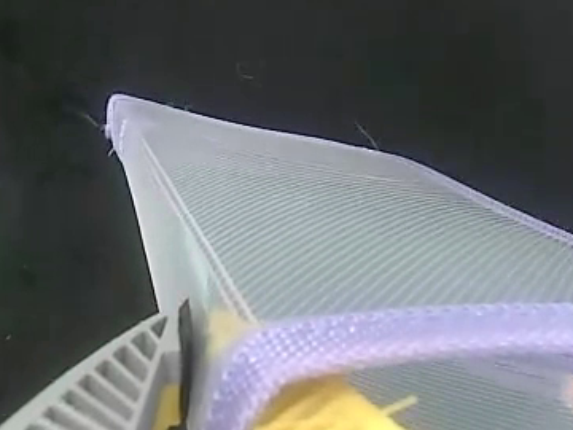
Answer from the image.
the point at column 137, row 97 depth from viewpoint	281 mm
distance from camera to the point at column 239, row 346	104 mm
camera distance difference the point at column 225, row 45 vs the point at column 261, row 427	192 mm
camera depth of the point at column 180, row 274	162 mm
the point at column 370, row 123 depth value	307 mm
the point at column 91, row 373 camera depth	109 mm
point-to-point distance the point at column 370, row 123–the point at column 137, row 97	97 mm
